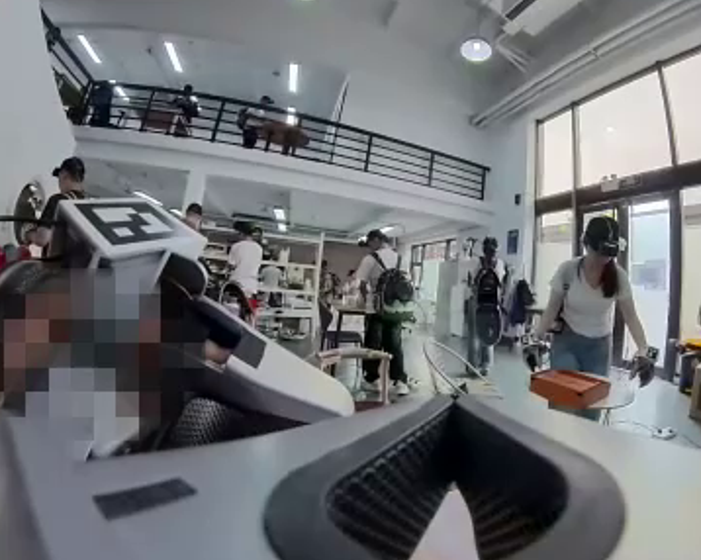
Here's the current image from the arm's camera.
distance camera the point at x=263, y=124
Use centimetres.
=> approximately 412.4 centimetres
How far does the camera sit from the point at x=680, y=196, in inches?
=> approximately 69.3 inches
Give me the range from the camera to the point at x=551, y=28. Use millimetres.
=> approximately 2656 millimetres
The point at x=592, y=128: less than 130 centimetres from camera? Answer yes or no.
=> no
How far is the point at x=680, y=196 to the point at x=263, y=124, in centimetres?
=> approximately 551.6 centimetres
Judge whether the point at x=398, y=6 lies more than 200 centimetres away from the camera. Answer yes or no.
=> yes
